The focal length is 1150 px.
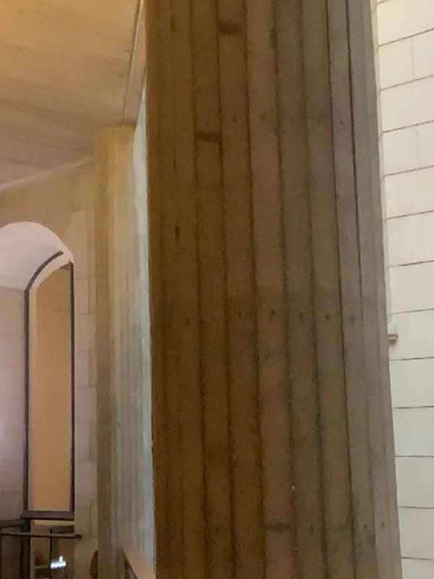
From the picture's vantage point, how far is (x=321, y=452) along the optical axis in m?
2.36

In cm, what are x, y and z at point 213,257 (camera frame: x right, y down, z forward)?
(-1, -7, 245)

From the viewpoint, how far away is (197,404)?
7.97ft

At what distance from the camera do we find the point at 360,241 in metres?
2.49

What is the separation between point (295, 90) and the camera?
2458mm

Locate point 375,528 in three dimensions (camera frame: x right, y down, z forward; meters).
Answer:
(0.33, 0.50, 2.42)

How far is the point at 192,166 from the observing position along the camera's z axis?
2509 mm

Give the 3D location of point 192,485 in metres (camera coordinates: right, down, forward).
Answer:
(-0.05, 0.41, 2.41)

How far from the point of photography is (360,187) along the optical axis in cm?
251

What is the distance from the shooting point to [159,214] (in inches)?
100

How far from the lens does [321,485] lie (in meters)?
2.35

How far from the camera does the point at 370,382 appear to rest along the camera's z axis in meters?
2.48
